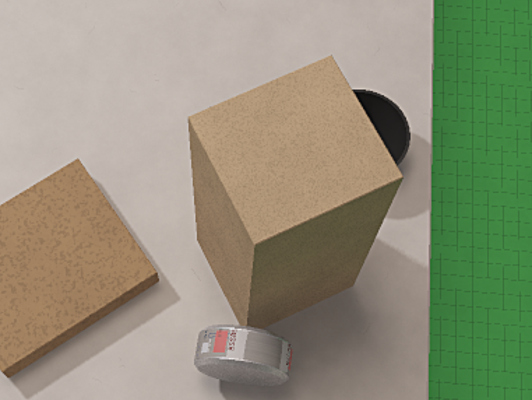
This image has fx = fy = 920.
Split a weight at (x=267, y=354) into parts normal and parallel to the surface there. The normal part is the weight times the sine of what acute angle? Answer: 61 degrees
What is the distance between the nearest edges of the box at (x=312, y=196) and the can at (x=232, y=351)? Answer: 1.0 cm
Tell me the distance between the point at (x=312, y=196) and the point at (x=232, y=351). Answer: 19.6 cm
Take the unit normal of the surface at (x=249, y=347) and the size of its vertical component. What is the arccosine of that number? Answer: 6 degrees
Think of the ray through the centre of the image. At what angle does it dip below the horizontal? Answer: 68 degrees
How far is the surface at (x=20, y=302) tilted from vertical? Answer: 90 degrees
